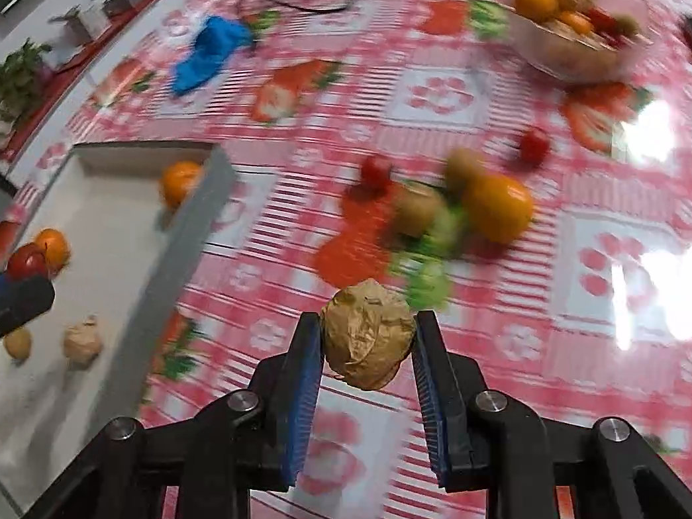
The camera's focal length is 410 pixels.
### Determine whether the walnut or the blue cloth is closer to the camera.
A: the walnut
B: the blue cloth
A

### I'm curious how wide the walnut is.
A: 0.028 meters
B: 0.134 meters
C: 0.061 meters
A

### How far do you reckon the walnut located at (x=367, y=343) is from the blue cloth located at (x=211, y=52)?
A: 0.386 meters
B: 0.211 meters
A

